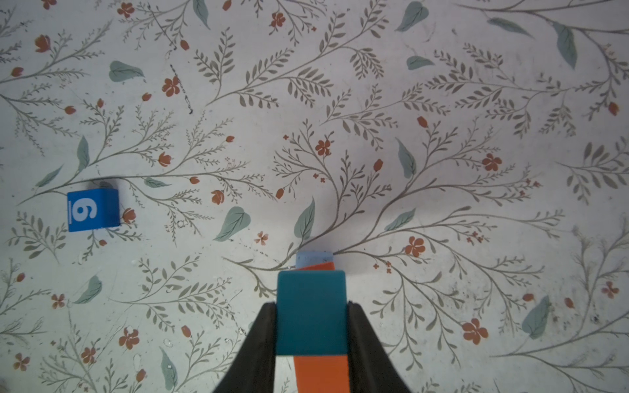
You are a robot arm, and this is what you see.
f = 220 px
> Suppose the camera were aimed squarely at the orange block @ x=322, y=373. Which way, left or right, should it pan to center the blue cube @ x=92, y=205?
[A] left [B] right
[A] left
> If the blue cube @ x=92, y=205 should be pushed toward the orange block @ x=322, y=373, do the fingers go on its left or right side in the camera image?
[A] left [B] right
[A] left
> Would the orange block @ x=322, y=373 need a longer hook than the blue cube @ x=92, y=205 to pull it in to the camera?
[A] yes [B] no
[B] no
